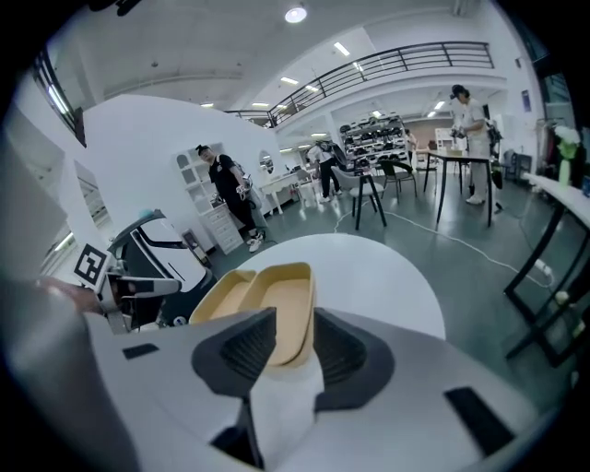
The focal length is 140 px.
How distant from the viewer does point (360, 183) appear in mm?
1292

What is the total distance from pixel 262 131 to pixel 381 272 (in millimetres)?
3965

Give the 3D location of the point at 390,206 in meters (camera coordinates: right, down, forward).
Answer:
(1.431, -0.482, 1.856)

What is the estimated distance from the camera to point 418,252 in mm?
1005

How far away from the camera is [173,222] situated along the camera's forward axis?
1833 mm

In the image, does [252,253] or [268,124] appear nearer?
[252,253]

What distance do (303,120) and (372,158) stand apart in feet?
8.700

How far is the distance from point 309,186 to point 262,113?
12.976 feet

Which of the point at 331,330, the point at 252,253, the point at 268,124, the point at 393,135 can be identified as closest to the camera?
the point at 331,330

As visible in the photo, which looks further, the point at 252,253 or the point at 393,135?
the point at 393,135

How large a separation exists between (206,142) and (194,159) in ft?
1.512

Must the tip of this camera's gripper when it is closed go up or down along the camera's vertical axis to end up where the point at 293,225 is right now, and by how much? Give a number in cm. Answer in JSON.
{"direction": "up", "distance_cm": 26.3}

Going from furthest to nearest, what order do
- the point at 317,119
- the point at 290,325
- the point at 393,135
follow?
the point at 317,119 → the point at 393,135 → the point at 290,325

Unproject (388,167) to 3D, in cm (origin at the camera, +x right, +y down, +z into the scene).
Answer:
(140.2, -107.0, 175.6)

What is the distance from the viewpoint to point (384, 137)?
10.279 ft

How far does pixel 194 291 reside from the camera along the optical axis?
46.11 inches

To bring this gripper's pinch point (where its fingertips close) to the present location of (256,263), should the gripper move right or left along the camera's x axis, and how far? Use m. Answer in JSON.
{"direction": "left", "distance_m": 0.116}

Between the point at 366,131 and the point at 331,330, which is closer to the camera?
the point at 331,330

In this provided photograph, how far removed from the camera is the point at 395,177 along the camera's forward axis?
5.758 ft

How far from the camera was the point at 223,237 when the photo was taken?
2.097 meters

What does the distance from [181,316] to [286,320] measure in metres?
1.537

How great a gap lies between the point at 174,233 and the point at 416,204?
3.083 meters

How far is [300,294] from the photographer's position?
0.249 metres

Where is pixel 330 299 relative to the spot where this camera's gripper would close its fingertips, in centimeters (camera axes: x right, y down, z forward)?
(7.0, 6.0, 13.4)

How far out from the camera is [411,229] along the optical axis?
1.280 meters

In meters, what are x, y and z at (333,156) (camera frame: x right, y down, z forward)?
(0.737, -1.623, 2.494)

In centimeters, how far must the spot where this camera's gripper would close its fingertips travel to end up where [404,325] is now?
18.2
